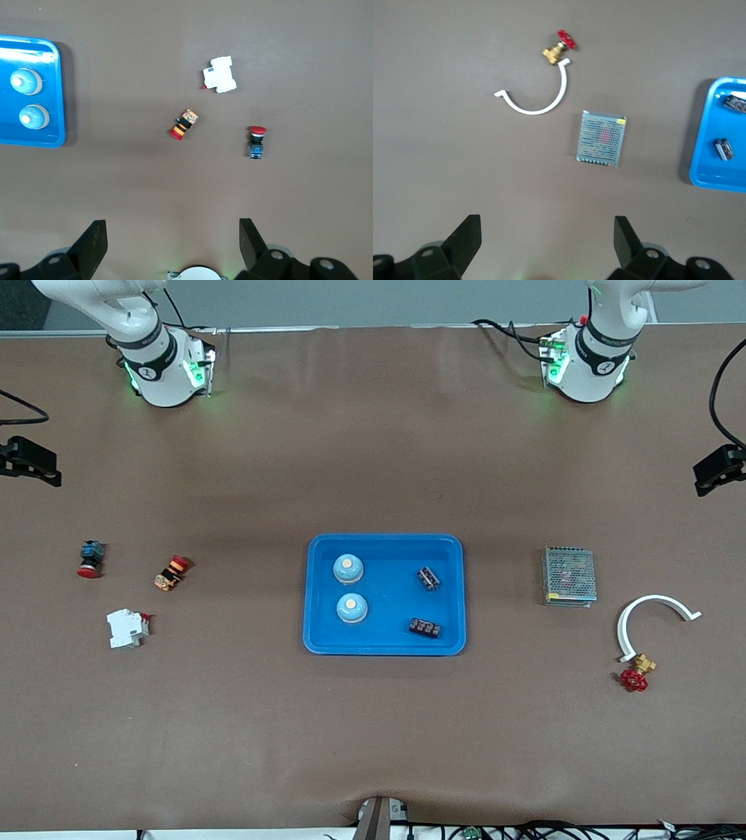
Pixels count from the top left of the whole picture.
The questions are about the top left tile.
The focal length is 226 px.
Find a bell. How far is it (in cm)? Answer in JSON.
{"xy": [26, 81], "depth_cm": 53.3}
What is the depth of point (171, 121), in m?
0.582
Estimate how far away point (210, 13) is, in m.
0.511
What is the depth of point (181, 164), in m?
0.614
